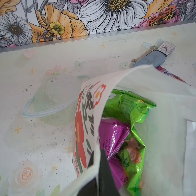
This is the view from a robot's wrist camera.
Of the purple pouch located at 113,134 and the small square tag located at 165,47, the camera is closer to the purple pouch.
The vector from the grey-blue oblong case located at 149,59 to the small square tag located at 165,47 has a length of 0.118 m.
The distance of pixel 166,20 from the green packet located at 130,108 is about 0.650 m.
